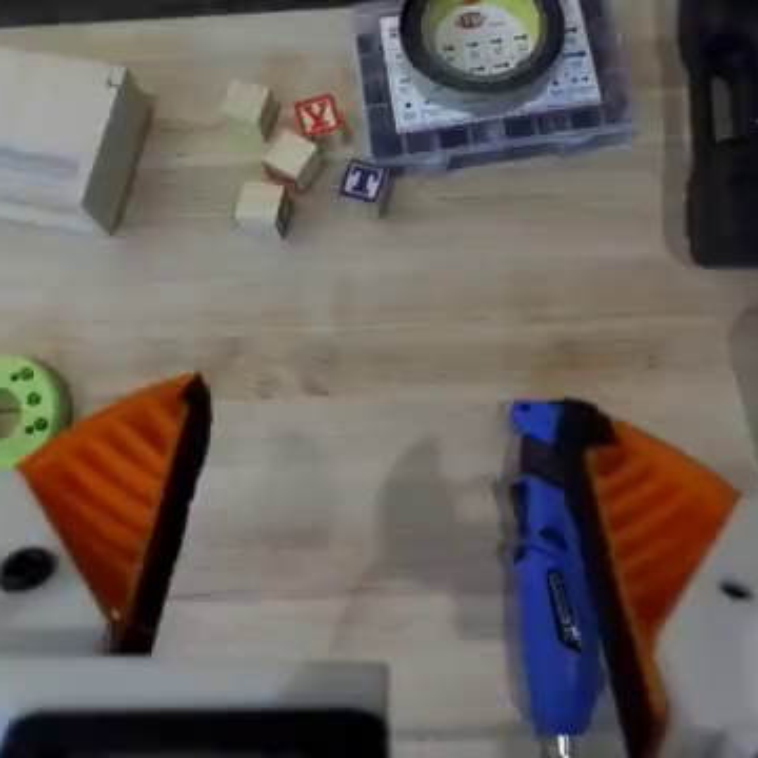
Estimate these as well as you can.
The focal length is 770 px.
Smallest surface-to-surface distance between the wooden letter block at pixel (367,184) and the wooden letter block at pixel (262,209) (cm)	4
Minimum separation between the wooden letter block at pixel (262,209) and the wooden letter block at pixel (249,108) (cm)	5
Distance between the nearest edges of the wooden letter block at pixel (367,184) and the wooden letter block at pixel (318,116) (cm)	3
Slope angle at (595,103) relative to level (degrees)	8
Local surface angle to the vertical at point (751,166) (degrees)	80
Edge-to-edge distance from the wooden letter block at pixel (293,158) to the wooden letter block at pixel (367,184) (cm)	2
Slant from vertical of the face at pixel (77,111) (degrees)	89
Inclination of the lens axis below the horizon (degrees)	77
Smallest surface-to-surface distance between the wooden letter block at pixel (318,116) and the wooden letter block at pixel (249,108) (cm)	2
